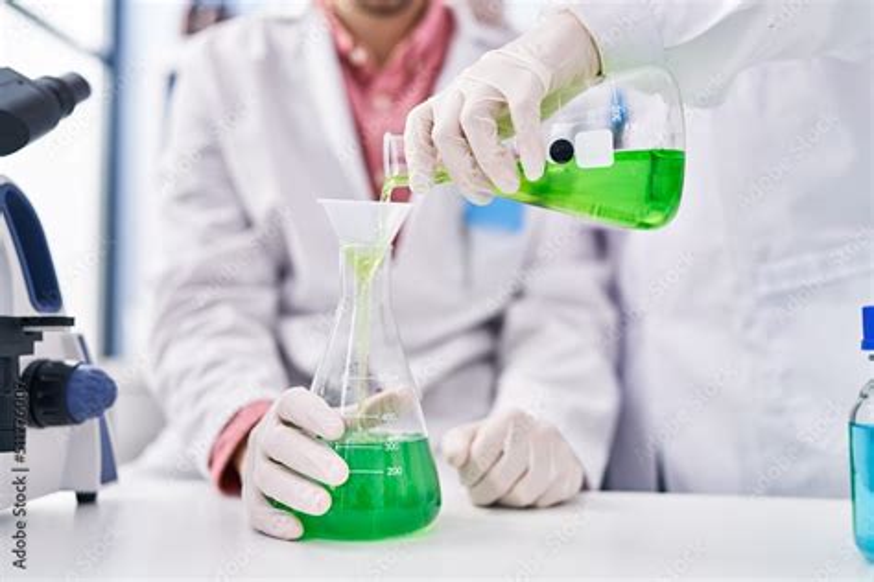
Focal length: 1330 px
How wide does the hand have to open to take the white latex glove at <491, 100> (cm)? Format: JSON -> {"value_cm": 8.9}
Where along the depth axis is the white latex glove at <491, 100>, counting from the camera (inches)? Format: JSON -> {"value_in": 38.1}
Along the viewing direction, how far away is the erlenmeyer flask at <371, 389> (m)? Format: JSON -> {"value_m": 0.986}
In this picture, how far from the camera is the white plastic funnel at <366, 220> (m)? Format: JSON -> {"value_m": 0.948}
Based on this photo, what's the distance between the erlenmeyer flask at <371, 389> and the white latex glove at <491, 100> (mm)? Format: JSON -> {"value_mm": 230}
